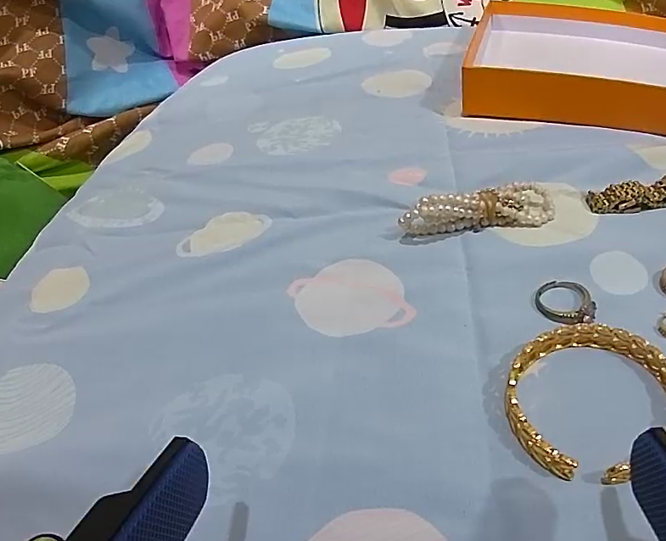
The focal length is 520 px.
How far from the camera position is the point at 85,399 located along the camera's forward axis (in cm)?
18.3

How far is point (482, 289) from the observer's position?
0.193 meters

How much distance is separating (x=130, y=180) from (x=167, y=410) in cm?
18.7

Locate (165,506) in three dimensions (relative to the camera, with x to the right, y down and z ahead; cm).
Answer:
(-3.4, 4.6, 9.2)

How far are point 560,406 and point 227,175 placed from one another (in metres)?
0.217

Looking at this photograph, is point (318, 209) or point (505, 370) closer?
point (505, 370)

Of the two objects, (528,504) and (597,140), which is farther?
(597,140)

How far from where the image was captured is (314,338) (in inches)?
7.43

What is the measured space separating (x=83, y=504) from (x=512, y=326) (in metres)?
0.163

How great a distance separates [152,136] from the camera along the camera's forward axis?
35.9cm

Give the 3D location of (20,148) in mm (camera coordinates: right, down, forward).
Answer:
(-366, -139, 515)

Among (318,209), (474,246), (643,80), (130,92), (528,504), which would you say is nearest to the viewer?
(528,504)

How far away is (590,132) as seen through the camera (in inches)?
10.62

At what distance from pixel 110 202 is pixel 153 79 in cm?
37.1

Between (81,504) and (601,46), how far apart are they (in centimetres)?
49.0

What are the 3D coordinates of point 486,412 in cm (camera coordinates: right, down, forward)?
(4.7, 4.4, 15.3)

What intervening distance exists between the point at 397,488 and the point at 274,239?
5.26 inches

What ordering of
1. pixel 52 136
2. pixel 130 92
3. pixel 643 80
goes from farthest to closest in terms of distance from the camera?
pixel 130 92
pixel 52 136
pixel 643 80

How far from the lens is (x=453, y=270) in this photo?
0.204 meters

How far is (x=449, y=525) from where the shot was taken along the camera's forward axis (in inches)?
5.02

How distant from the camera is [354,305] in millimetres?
199

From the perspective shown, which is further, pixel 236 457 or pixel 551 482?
pixel 236 457

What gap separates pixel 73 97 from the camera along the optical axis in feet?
1.778
